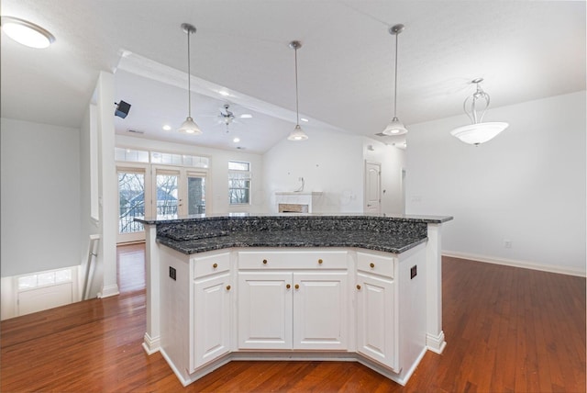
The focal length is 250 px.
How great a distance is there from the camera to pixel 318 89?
3.58 meters

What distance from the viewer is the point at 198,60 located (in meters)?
2.82

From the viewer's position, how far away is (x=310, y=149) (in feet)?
24.6

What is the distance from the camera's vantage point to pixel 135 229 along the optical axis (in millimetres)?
6258

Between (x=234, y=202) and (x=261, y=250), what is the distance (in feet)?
22.5

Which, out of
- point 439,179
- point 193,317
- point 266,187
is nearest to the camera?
point 193,317

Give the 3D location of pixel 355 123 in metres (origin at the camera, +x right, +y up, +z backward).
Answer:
(1.27, 1.50, -5.18)

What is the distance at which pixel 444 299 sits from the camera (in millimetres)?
2889

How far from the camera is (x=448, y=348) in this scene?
6.58 ft

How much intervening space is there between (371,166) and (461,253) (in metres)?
3.07

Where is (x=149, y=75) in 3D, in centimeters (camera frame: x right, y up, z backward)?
(-245, 206, -430)

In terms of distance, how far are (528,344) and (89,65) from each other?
5.02 m

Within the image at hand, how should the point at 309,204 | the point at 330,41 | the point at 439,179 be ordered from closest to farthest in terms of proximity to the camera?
the point at 330,41 → the point at 439,179 → the point at 309,204

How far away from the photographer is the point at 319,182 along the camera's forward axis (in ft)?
24.0

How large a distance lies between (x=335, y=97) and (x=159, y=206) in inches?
211

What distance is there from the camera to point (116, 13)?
7.00 feet

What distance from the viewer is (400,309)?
160 centimetres

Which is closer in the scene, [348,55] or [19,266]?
[19,266]

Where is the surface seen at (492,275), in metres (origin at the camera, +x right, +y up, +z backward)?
(2.91, -1.16, -3.67)

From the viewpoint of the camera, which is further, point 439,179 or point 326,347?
point 439,179

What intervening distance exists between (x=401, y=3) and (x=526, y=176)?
368 cm

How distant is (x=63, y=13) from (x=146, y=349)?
283 cm

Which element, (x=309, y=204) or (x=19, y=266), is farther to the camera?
(x=309, y=204)
